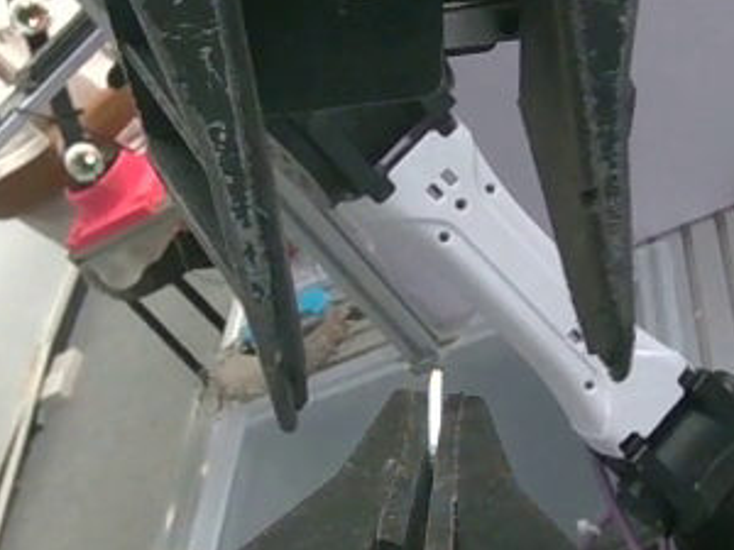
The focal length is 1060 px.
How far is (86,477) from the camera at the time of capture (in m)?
2.689

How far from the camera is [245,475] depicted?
3.287ft

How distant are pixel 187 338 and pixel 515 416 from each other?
1325 mm

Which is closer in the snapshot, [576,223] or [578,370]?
[576,223]

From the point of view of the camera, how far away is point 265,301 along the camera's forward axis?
0.157 metres

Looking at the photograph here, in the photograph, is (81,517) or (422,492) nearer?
(422,492)

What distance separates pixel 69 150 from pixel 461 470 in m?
1.413

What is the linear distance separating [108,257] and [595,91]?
58.01 inches

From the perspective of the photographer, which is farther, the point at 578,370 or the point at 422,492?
the point at 578,370

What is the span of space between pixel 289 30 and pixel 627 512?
534 millimetres

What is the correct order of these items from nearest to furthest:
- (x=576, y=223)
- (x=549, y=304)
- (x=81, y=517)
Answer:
(x=576, y=223) → (x=549, y=304) → (x=81, y=517)

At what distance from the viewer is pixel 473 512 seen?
3.78 inches

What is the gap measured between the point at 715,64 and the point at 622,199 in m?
0.649

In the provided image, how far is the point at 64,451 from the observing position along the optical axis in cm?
284.9

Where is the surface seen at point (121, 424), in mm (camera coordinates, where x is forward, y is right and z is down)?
(2767, -614, 378)

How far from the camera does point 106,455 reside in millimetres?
2709

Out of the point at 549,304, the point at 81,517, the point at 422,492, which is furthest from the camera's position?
the point at 81,517

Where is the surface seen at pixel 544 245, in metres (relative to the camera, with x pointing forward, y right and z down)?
(0.553, 0.094, -0.015)

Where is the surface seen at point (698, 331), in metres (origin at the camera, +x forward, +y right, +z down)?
(0.783, 0.252, 0.043)

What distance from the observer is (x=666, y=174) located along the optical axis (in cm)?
82.9

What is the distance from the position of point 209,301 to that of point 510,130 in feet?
3.636

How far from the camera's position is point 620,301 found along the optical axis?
0.535ft

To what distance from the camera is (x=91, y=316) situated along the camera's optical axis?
130.54 inches
